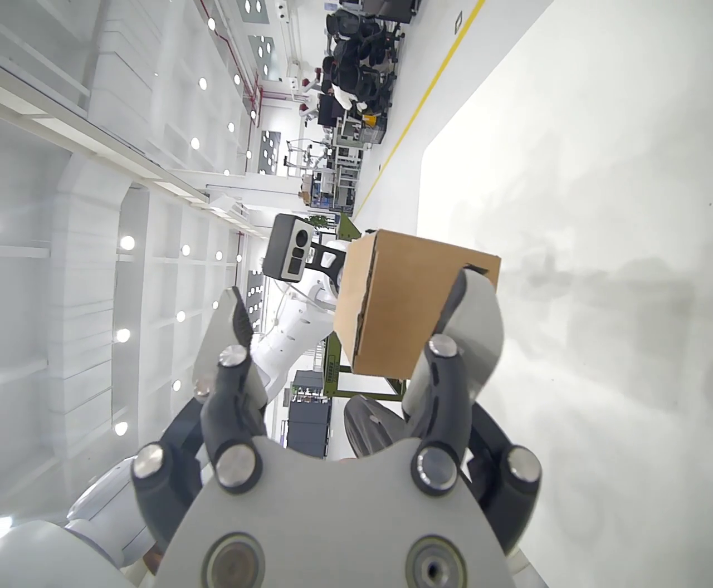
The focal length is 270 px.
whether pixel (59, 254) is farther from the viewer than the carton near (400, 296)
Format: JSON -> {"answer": true}
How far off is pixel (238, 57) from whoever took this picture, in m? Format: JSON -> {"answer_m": 5.05}
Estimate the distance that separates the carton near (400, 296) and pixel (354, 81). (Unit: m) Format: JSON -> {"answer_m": 3.41}
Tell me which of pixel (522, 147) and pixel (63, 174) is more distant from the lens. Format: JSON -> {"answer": "pixel (63, 174)"}
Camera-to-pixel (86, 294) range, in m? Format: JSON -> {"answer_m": 3.16}
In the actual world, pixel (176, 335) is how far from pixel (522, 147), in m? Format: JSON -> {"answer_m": 5.66}
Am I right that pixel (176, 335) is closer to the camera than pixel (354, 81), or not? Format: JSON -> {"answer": false}
